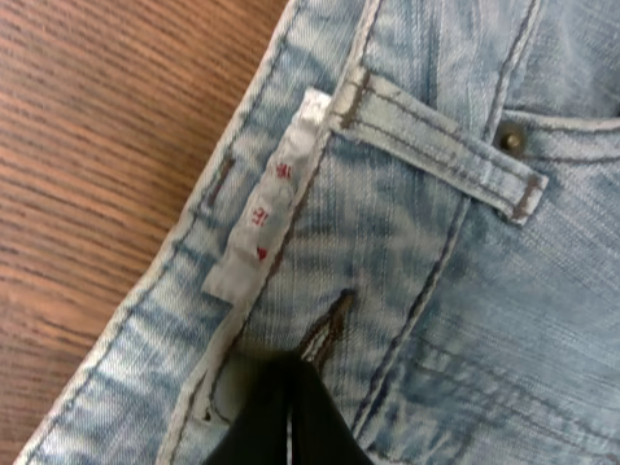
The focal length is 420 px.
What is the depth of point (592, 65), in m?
0.11
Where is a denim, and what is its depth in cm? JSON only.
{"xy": [515, 346], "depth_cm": 11.9}
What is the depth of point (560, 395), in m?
0.13
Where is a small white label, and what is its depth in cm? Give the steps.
Position in the image: (263, 219)
Edges: (223, 300), (330, 98)
Apparent span = sqrt((330 - 223)**2 + (300 - 98)**2) = 229 px
Actual span ~ 5.1 cm
Depth = focal length * actual span / apparent span = 420 * 5.1 / 229 = 9.4 cm
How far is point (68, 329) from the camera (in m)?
0.10
